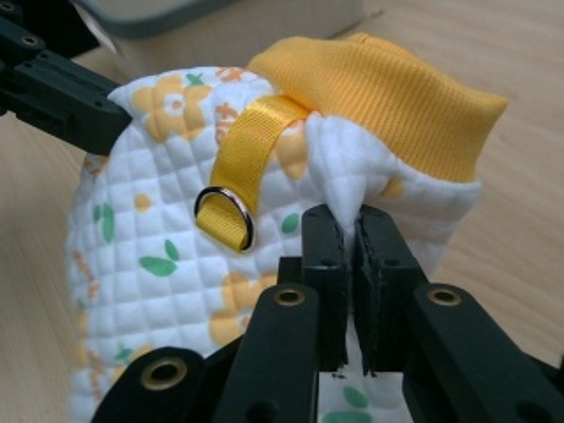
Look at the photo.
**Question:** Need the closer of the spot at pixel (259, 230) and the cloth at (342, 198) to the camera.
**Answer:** cloth at (342, 198)

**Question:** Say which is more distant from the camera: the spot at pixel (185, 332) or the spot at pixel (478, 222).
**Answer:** spot at pixel (478, 222)

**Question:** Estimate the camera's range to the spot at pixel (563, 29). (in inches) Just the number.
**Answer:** 13.1

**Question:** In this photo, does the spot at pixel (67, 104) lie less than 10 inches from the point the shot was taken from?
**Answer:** yes

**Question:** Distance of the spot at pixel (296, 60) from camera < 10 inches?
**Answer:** yes

